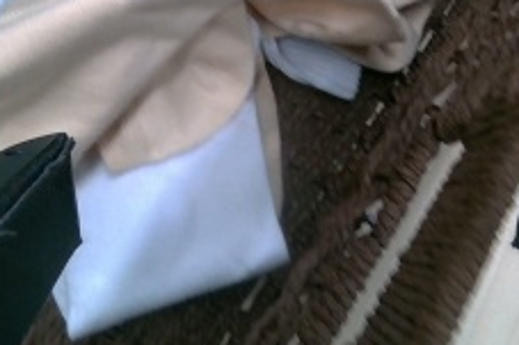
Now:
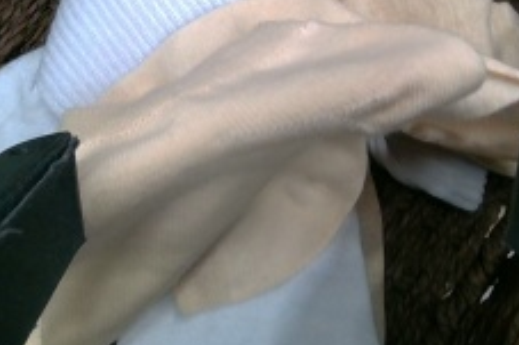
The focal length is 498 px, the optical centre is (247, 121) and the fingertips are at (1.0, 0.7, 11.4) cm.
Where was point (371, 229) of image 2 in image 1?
[267, 112]
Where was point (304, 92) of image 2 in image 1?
out of view
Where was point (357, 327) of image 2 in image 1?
[253, 178]
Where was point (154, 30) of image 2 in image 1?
out of view
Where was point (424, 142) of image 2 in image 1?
[303, 39]
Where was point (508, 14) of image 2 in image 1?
out of view
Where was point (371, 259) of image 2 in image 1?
[267, 134]
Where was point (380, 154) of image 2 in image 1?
[273, 55]
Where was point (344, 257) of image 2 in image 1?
[243, 129]
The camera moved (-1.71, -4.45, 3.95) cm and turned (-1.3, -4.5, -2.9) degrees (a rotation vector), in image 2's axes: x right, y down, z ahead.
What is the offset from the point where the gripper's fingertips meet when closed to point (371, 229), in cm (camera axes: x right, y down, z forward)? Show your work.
In image 1: (267, 112)
Lens distortion: small
Corrected for the turn = (267, 112) rotated by (1.3, 4.5, 2.9) degrees = (307, 103)
Disparity in y = 103 - 229 = -126 px
Pixels from centre = 103 - 121 = -18 px
Depth = (focal length * move down - pixels from centre * move ahead) / disparity = (498 * (-4.45) - (-18) * 3.95) / (-126) = (-2216.1 - (-71.1)) / (-126) = -2145 / (-126) = 17.0 cm
Right of the camera = (x - centre x) * depth / focal length = (371 - 247) * 17.0 / 498 = 4.2 cm
Down from the camera = (y - centre y) * depth / focal length = (229 - 121) * 17.0 / 498 = 3.7 cm
From the fingertips = (right, down, depth) - fingertips = (4.2, 3.7, 17.0) - (1.0, 0.7, 11.4) = (3.2, 3.0, 5.6) cm
Between the fingers? no
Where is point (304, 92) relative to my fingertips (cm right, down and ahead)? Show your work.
In image 1: out of view, so can't triangulate
Estimated depth ~ 11.0 cm
Right of the camera = (x - centre x) * depth / focal length = (304 - 247) * 11.0 / 498 = 1.3 cm
Down from the camera = (y - centre y) * depth / focal length = (92 - 121) * 11.0 / 498 = -0.6 cm
From the fingertips = (right, down, depth) - fingertips = (1.3, -0.6, 11.0) - (1.0, 0.7, 11.4) = (0.3, -1.3, -0.4) cm
Between the fingers? maybe
